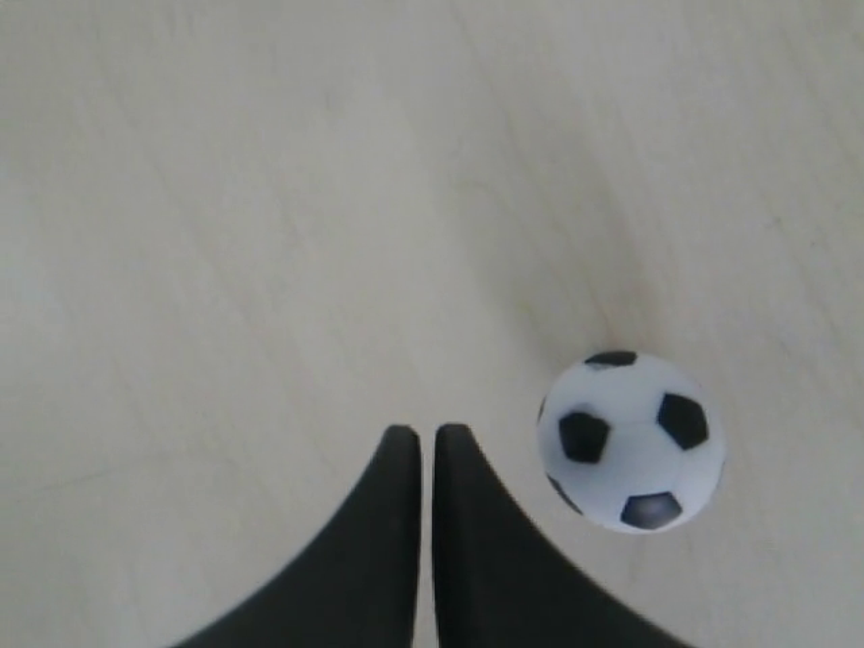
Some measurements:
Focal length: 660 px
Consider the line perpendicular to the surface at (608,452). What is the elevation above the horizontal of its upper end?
75°.
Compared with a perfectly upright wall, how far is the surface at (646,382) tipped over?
35°.
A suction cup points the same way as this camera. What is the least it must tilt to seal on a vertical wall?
70°.
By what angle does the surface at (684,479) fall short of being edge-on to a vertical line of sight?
61°.
